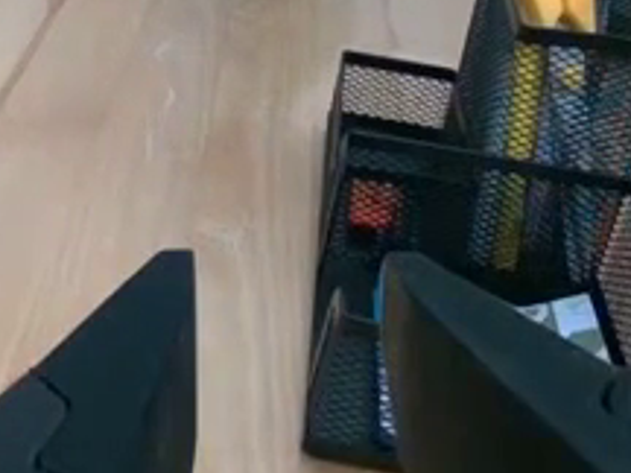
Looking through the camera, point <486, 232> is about 13.7 inches away.
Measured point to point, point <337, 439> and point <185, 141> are 7.0 inches apart.
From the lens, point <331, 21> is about 21.5 inches away.
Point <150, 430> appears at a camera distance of 2.7 inches.
